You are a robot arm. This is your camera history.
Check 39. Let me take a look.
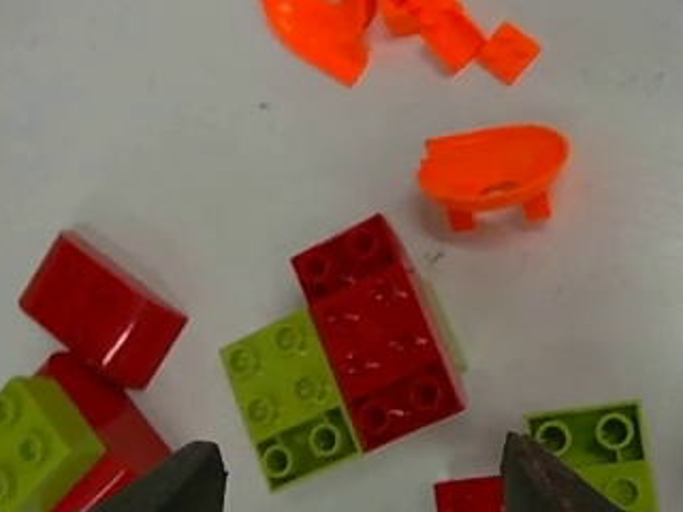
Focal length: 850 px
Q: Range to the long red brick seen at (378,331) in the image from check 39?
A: Around 24.0 centimetres.
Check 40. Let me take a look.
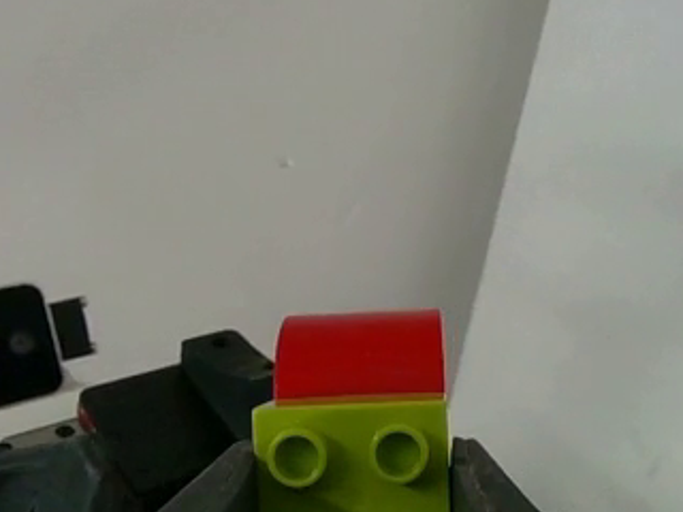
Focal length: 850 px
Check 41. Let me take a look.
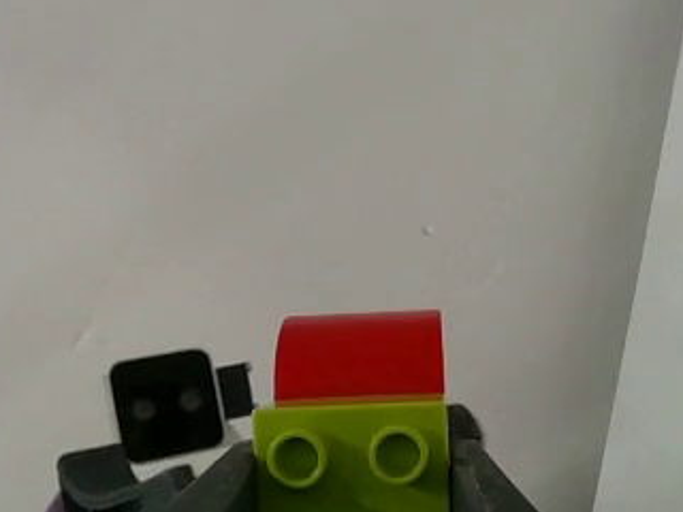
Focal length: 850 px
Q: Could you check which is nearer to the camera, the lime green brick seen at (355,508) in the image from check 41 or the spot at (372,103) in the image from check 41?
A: The lime green brick seen at (355,508) in the image from check 41.
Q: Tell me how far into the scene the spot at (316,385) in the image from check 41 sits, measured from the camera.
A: Around 15.1 centimetres.
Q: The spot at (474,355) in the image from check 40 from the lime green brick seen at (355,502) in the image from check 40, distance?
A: Around 53.5 centimetres.
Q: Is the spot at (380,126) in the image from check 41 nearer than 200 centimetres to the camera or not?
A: Yep.
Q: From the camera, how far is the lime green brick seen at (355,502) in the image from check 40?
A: Around 13.4 centimetres.
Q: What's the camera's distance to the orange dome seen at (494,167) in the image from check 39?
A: Around 26.8 centimetres.
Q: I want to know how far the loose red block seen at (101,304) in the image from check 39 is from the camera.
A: Around 29.9 centimetres.
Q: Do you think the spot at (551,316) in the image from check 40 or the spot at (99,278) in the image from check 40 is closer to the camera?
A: The spot at (551,316) in the image from check 40.
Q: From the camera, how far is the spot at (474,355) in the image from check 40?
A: Around 65.7 centimetres.
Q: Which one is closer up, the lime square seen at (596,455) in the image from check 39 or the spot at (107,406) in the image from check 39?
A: The lime square seen at (596,455) in the image from check 39.
